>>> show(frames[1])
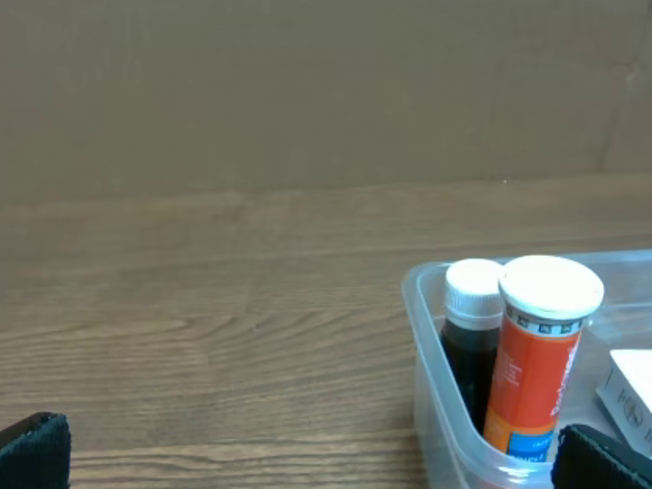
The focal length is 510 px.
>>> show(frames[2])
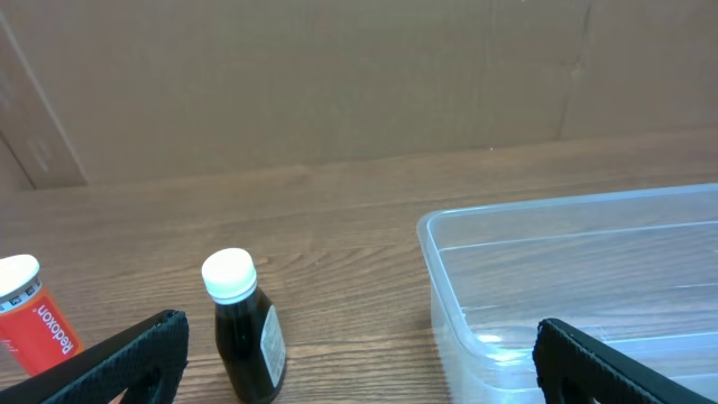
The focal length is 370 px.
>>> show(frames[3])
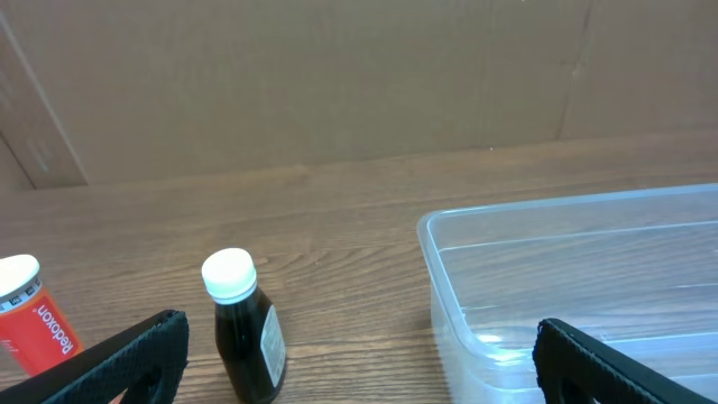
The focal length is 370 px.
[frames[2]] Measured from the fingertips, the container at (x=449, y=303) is 11.4 cm away.
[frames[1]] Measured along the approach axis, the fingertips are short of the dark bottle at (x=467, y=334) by 12.0 cm.
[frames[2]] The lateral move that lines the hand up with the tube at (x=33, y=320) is 17.1 cm to the left.
